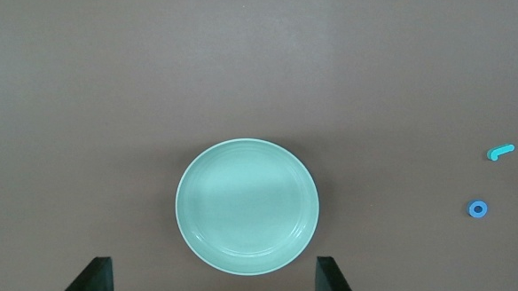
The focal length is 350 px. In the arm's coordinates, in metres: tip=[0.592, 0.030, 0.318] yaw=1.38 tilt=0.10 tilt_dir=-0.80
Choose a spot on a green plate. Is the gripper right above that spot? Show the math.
Green plate: pixel (247, 203)
Where the gripper would land: (242, 142)
Gap right in the image: about 0.004 m
Gap up in the image: about -0.092 m
Image right, in the arm's axes = (cos(yaw), sin(yaw)) = (cos(1.38), sin(1.38)) = (0.190, 0.982)
Image up, in the arm's axes = (-sin(yaw), cos(yaw)) = (-0.982, 0.190)
Move = gap right * image right + gap up * image up = 0.004 * (0.190, 0.982) + (-0.092) * (-0.982, 0.190) = (0.091, -0.014) m
Goal = tip + move = (0.592, 0.030) + (0.091, -0.014) = (0.683, 0.016) m
Distance to move = sqrt(0.091^2 + (-0.014)^2) = 0.092 m
Lined up (within 0.02 m)? 0.092 >= 0.02, so no
